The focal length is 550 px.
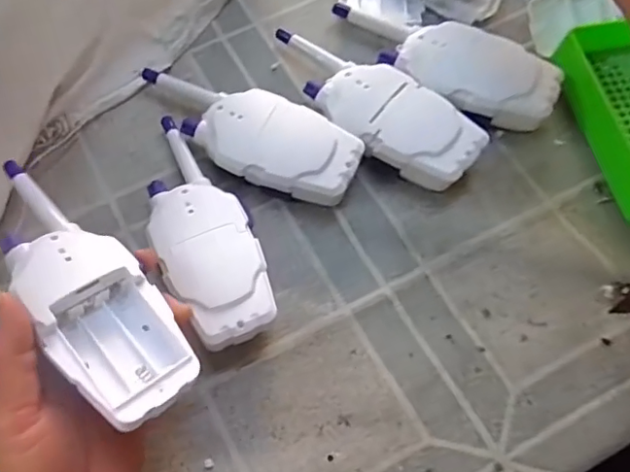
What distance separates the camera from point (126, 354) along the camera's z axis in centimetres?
25.9

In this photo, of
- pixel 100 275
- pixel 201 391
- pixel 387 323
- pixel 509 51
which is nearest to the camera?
pixel 100 275

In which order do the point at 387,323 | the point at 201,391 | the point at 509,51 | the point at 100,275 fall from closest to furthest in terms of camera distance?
the point at 100,275
the point at 201,391
the point at 387,323
the point at 509,51

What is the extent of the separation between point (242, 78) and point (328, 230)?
0.137 metres

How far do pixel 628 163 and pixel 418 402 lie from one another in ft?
0.675

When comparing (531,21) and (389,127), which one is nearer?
(389,127)

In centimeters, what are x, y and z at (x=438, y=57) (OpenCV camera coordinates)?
(8.3, -12.5, 41.0)

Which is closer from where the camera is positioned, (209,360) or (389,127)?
(209,360)

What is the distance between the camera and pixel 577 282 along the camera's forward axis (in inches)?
15.74

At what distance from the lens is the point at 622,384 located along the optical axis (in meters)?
0.381

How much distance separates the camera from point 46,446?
232 millimetres

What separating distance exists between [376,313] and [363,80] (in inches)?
6.27

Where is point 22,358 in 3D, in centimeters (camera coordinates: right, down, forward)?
(-13.1, 5.6, 22.8)

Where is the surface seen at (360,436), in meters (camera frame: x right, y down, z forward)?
(0.025, 0.120, 0.341)

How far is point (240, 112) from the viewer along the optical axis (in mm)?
369

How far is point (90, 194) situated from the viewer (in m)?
0.367

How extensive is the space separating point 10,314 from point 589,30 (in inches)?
16.25

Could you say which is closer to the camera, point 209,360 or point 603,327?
point 209,360

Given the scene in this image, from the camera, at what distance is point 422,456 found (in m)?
0.342

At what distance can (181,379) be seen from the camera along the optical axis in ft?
0.822

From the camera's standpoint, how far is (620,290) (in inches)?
15.76

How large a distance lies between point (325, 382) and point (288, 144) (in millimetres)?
154

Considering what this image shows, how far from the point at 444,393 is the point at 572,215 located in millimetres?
158
